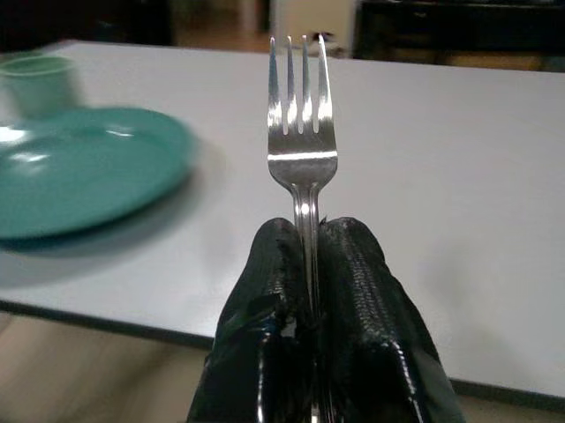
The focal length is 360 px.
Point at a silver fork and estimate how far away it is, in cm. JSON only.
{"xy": [303, 156], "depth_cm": 11.7}
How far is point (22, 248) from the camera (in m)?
0.242
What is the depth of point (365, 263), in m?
0.072
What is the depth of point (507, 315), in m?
0.210
